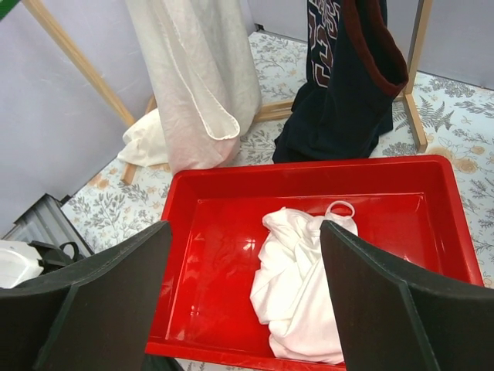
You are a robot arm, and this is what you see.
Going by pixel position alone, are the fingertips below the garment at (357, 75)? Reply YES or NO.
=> YES.
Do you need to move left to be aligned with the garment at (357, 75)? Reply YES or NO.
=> NO
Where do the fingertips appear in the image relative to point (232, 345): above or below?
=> Above.
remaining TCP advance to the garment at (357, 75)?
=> 0.237 m.
